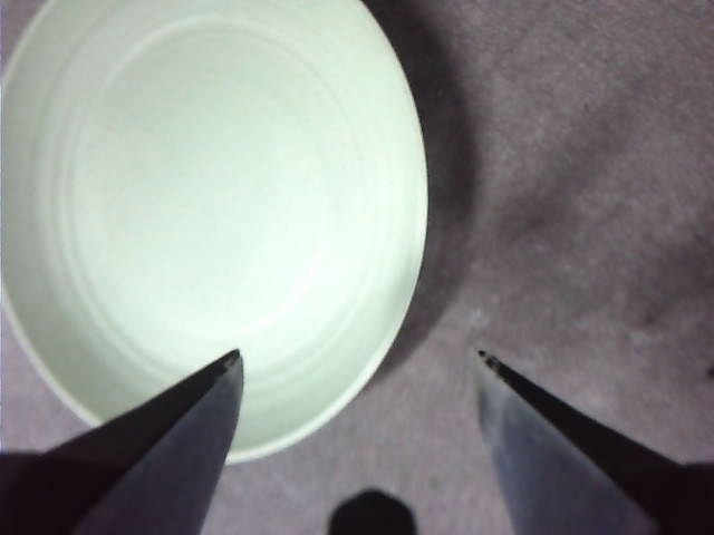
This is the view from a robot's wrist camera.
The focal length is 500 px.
fingertips → the green plate @ x=201, y=201: 0.116 metres
